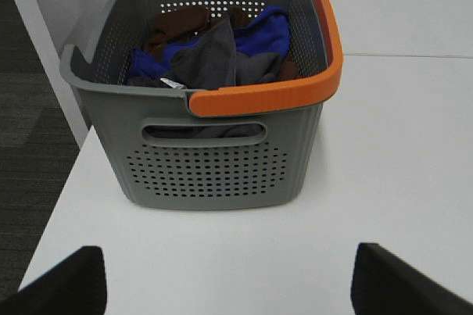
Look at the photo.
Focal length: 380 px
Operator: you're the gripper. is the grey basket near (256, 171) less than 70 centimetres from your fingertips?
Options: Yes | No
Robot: Yes
